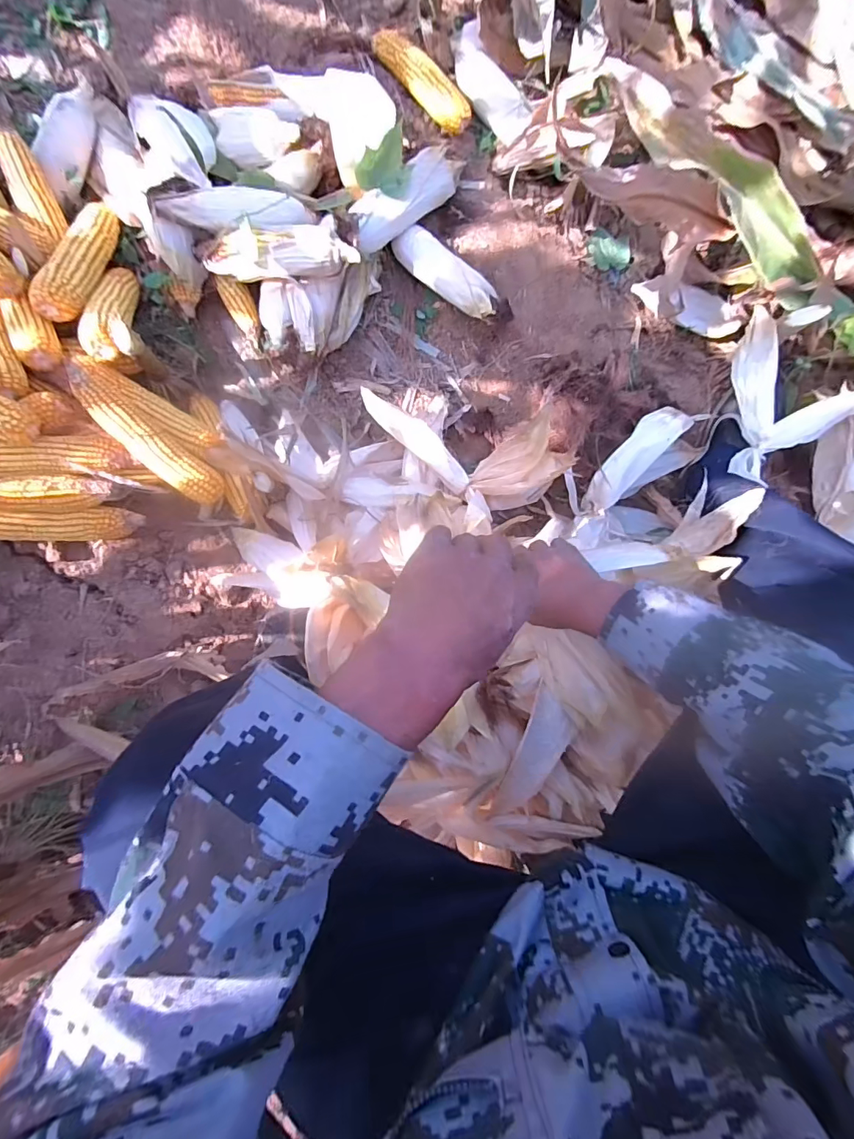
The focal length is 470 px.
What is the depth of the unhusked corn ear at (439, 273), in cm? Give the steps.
Endpoints: (398, 236), (495, 315)
True size ≈ 19.6 cm
Size in the image = √((495 − 398)² + (315 − 236)²) = 125 px
Distance from the camera = focal length × true size / size in the image = 470 × 19.6 / 125 = 73.7 cm
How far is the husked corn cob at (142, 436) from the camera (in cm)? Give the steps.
Endpoints: (64, 366), (225, 487)
True size ≈ 28.8 cm
Size in the image = √((225 − 64)² + (487 − 366)²) = 201 px
Distance from the camera = focal length × true size / size in the image = 470 × 28.8 / 201 = 67.3 cm
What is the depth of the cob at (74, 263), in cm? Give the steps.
Endpoints: (114, 213), (41, 317)
True size ≈ 18.5 cm
Size in the image = √((114 − 41)² + (317 − 213)²) = 127 px
Distance from the camera = focal length × true size / size in the image = 470 × 18.5 / 127 = 68.5 cm
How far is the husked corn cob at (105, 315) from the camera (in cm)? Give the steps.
Endpoints: (116, 267), (106, 362)
True size ≈ 14.2 cm
Size in the image = √((116 − 106)² + (362 − 267)²) = 96 px
Distance from the camera = focal length × true size / size in the image = 470 × 14.2 / 96 = 69.5 cm
